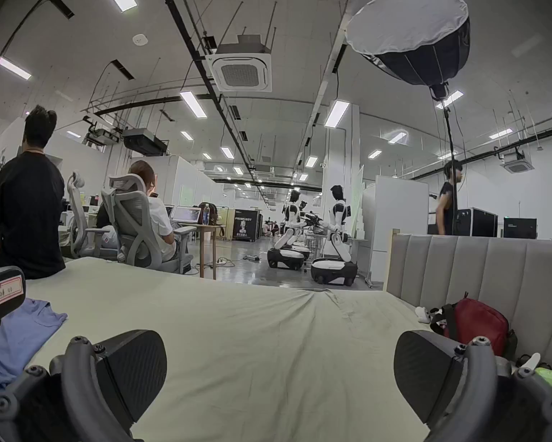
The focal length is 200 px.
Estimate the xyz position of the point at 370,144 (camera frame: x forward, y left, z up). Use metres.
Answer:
(6.317, -3.232, 2.667)

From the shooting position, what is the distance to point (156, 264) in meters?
1.229

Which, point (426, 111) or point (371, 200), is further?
point (426, 111)

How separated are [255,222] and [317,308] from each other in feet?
21.034

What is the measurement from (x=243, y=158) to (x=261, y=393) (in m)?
7.840

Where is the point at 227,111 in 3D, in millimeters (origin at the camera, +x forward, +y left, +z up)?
(5328, 1424, 3157)

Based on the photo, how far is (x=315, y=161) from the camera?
699.7 centimetres

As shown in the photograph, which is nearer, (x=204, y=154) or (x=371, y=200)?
(x=371, y=200)

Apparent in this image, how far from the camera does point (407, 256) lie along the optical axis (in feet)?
2.966

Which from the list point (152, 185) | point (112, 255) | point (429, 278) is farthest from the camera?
point (112, 255)

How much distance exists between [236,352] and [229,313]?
0.780 ft

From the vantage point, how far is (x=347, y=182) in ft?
18.608

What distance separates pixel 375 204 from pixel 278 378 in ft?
10.254

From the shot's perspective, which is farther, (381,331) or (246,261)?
(246,261)

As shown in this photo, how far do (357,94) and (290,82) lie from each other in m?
1.961

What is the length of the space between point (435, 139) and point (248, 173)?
7.385m

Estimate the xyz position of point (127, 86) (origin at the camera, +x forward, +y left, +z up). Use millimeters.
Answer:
(4456, 4680, 4280)

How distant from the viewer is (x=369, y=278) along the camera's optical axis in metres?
2.937

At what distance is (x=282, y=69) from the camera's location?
4367 millimetres

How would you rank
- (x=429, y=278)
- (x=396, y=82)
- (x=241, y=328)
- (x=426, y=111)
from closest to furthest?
(x=241, y=328) → (x=429, y=278) → (x=396, y=82) → (x=426, y=111)

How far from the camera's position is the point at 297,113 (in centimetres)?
608.5

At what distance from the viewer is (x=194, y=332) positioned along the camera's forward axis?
1.641 ft

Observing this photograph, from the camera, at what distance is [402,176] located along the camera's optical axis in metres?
6.764
